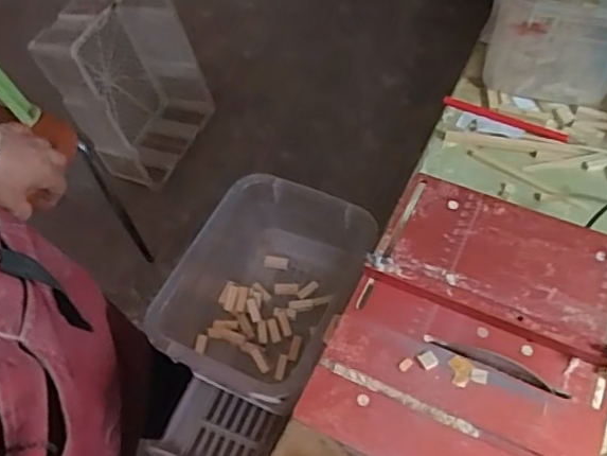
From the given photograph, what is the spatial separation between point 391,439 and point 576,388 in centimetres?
13.6

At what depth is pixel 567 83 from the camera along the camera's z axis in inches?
27.85

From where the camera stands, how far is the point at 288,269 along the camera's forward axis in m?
0.769

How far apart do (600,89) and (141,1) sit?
3.668 feet

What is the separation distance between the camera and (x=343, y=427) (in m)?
0.422

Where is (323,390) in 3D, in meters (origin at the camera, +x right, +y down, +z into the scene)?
(0.015, 0.117, 0.435)

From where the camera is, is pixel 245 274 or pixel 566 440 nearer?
pixel 566 440

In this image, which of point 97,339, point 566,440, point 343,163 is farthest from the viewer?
point 343,163

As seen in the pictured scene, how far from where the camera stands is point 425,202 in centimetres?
52.1

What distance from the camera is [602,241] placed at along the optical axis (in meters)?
0.480

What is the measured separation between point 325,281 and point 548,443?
381mm

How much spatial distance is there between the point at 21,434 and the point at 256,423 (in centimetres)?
33.5

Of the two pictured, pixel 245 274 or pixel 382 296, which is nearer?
pixel 382 296

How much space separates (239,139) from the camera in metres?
1.669

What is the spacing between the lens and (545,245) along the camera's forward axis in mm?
483

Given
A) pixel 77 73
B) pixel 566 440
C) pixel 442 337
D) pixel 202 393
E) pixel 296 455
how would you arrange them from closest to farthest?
pixel 566 440, pixel 442 337, pixel 296 455, pixel 202 393, pixel 77 73

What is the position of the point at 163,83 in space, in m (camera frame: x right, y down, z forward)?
(-0.377, -0.390, 1.639)

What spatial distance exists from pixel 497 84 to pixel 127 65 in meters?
1.141

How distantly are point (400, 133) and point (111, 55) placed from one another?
824 millimetres

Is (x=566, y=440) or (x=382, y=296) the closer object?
(x=566, y=440)

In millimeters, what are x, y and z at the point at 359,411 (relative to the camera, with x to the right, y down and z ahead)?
(40, 130, 427)

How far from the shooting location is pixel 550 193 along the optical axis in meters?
0.659

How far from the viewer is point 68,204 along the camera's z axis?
61.40 inches
